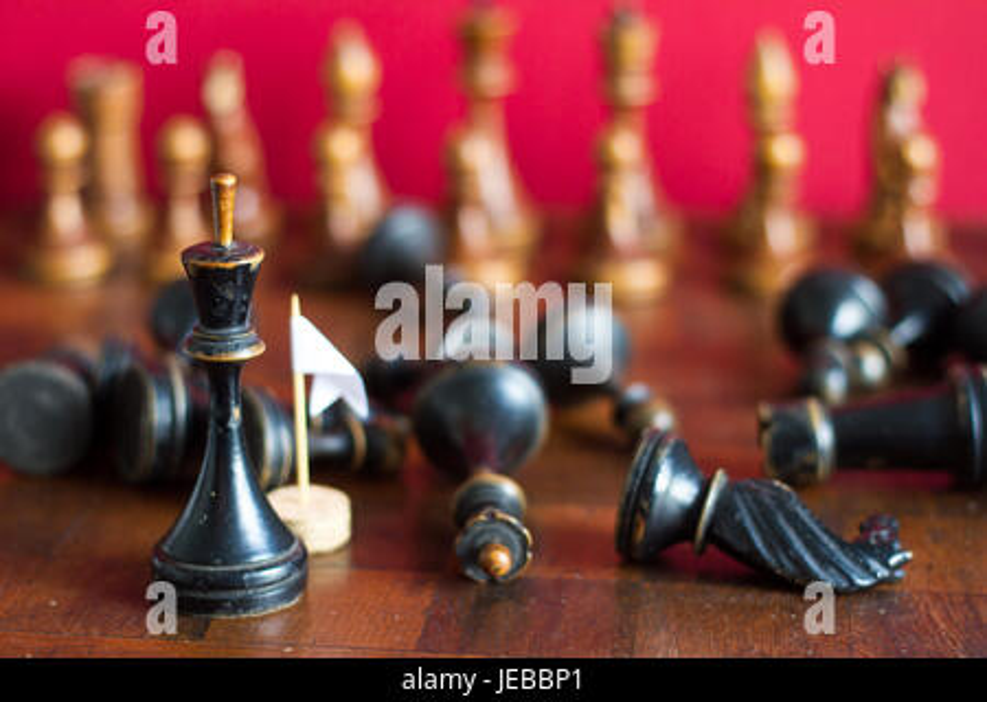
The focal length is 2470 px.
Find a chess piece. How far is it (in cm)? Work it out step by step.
Pixel: (227, 485)
Edge pixels: (222, 174), (231, 613)
Size in the image = sqrt((231 - 222)^2 + (613 - 174)^2) = 439 px
Real size: about 9.5 cm
Depth = focal length * real size / size in the image = 2470 * 9.5 / 439 = 53.5 cm
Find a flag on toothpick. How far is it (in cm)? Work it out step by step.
Pixel: (325, 369)
Edge pixels: (292, 316), (360, 417)
Size in the image = sqrt((360 - 292)^2 + (417 - 316)^2) = 122 px
Real size: about 2.7 cm
Depth = focal length * real size / size in the image = 2470 * 2.7 / 122 = 54.7 cm
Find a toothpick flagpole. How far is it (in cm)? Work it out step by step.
Pixel: (301, 424)
Edge pixels: (295, 295), (303, 505)
Size in the image = sqrt((303 - 295)^2 + (505 - 295)^2) = 210 px
Real size: about 4.8 cm
Depth = focal length * real size / size in the image = 2470 * 4.8 / 210 = 56.5 cm
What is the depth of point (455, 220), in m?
0.788
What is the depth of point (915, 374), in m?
0.691
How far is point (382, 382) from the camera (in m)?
0.653
